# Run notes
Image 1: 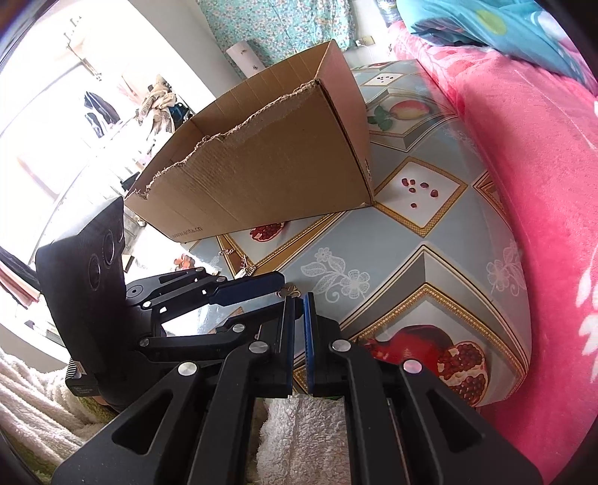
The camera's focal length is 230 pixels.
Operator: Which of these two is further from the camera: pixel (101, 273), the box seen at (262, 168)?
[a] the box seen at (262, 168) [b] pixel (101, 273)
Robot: [a]
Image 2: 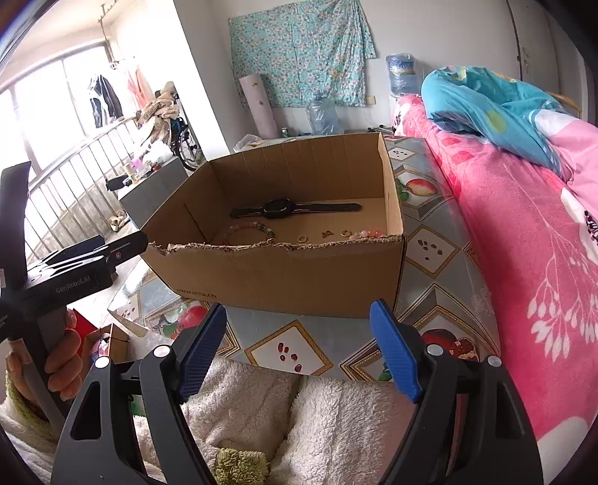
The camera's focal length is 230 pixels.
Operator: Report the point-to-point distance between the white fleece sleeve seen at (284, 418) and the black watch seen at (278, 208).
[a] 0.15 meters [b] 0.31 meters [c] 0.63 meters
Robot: [b]
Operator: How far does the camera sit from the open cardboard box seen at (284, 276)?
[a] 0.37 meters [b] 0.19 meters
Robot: [b]
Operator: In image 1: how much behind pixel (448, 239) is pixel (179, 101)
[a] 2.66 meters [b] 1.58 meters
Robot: [b]
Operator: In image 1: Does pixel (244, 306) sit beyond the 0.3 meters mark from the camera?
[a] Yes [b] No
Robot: [b]
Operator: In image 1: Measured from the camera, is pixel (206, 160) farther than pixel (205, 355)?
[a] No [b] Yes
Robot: [b]
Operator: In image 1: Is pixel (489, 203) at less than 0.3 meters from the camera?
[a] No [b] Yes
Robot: [b]
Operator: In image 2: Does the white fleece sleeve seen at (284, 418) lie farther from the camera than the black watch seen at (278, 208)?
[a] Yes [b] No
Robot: [b]
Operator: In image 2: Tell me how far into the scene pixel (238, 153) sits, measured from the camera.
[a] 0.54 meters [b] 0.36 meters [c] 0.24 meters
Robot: [b]
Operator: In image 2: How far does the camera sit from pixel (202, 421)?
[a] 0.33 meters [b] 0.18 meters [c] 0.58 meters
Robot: [b]
